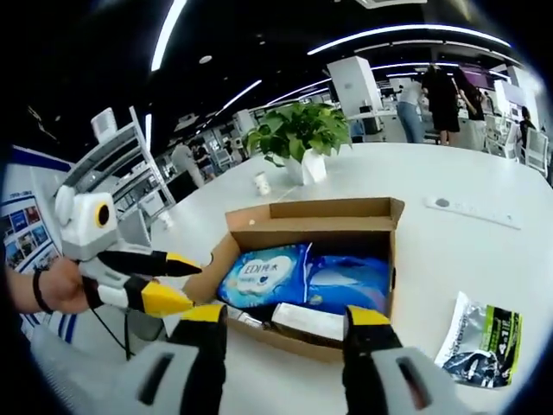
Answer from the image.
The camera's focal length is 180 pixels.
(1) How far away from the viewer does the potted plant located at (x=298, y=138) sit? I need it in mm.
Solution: I'd estimate 520 mm.
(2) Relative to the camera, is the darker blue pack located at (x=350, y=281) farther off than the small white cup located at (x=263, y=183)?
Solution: No.
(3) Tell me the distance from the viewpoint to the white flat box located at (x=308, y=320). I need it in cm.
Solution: Close to 17.1 cm.
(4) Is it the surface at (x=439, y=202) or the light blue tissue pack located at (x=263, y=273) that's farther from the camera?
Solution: The surface at (x=439, y=202) is deeper.
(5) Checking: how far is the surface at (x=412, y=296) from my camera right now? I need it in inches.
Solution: Maybe 7.7 in.
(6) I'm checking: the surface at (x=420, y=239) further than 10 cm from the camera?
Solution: Yes.
